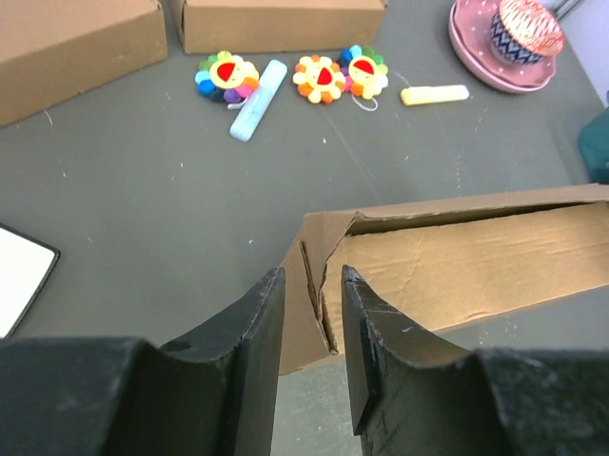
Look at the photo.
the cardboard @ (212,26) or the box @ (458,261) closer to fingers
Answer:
the box
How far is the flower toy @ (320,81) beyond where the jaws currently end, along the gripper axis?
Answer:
approx. 35.1 cm
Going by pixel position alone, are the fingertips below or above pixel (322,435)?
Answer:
above
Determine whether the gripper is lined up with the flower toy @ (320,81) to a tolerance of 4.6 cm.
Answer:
no
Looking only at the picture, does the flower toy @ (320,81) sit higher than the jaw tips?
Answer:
yes
